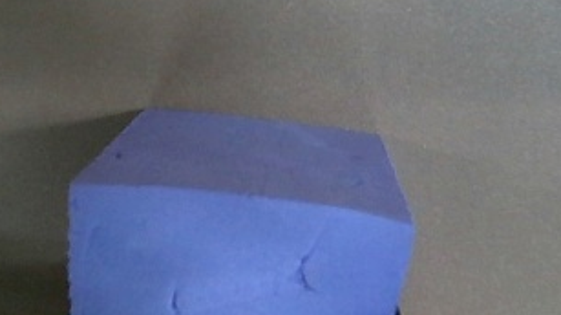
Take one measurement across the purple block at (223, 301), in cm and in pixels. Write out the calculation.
Real size ≈ 5.5 cm
Endpoints: (72, 301), (397, 301)
Apparent size = 397 - 72 = 325 px
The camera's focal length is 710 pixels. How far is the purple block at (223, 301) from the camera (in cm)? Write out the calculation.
Distance = focal length × real size / apparent size = 710 × 5.5 / 325 = 12.0 cm
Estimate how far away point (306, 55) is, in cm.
17.5
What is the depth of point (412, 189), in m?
0.18
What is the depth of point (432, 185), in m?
0.18
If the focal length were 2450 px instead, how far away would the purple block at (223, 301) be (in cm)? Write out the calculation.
Distance = focal length × real size / apparent size = 2450 × 5.5 / 325 = 41.5 cm
